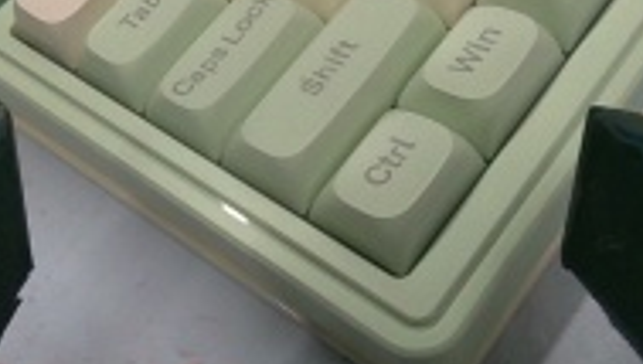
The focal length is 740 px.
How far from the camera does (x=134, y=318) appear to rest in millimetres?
139

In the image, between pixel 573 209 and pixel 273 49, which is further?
pixel 273 49

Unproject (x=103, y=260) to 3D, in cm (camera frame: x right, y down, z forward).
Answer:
(-4.5, 1.6, 14.7)

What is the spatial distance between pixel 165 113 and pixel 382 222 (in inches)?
1.74

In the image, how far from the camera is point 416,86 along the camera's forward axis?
11.9cm

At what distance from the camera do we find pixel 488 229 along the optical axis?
11.0 centimetres

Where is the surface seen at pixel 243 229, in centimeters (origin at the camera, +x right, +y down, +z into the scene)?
(-1.3, 0.8, 11.9)

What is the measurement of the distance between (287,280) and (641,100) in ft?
0.221

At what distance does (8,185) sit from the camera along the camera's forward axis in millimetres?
93

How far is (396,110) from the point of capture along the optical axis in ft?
0.392

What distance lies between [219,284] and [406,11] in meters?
0.060

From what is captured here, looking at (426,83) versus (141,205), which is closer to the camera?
(426,83)

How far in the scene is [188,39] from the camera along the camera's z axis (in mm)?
134

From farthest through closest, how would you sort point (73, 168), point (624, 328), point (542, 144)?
point (73, 168)
point (542, 144)
point (624, 328)

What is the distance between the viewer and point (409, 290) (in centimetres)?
10.8

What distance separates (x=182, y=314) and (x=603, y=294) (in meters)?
0.076

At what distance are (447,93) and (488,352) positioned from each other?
0.141 feet

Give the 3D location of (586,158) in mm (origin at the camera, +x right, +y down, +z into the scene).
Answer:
(33, -3, 96)

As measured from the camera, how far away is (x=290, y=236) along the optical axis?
4.51 inches

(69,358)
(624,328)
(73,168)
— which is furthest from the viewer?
(73,168)

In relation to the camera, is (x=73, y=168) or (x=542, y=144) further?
(x=73, y=168)

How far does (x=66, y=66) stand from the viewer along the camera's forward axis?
0.140 metres
